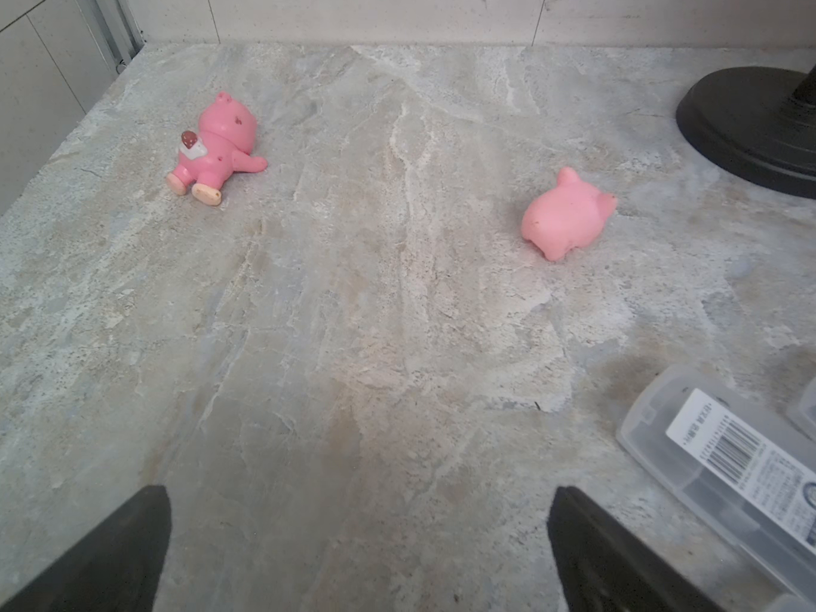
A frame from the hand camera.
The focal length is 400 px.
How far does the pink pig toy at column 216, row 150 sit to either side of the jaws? 3.3 in left or so.
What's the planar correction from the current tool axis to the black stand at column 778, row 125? Translate 9.7 in right and 2.1 in up.
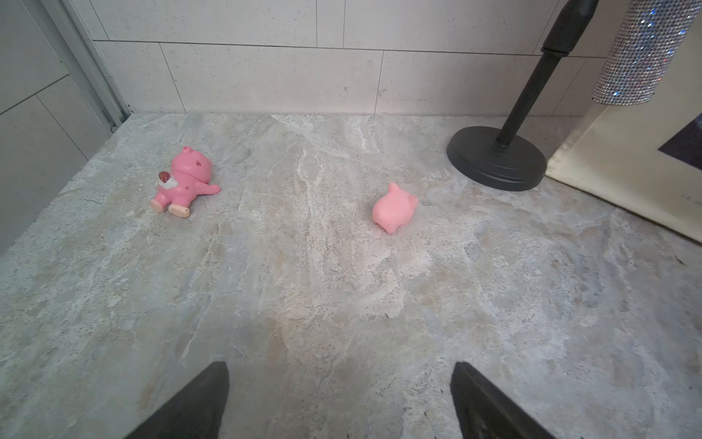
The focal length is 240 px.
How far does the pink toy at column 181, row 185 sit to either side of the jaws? 5.8 in left or so.
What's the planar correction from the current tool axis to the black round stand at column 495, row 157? Translate 7.2 in right and 1.1 in up.
